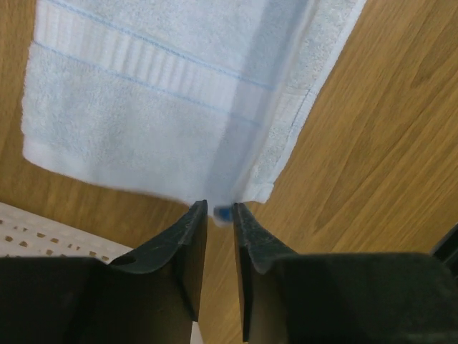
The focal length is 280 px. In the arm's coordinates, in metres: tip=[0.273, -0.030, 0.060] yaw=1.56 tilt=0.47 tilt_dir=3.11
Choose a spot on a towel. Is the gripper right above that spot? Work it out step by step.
Towel: at (157, 107)
Where the gripper would land: (221, 174)
Error right in the picture ≈ -0.037 m
Error up in the picture ≈ 0.046 m
Picture right, in the arm's axes = (cos(yaw), sin(yaw)) = (cos(1.56), sin(1.56)) = (0.011, 1.000)
Picture up, in the arm's axes = (-sin(yaw), cos(yaw)) = (-1.000, 0.011)
Move = error right * picture right + error up * picture up = -0.037 * (0.011, 1.000) + 0.046 * (-1.000, 0.011) = (-0.046, -0.036) m
New position = tip + move = (0.273, -0.030) + (-0.046, -0.036) = (0.227, -0.066) m
Distance to move = sqrt((-0.046)^2 + (-0.036)^2) = 0.058 m
Lined up (within 0.02 m)? 0.058 >= 0.02, so no
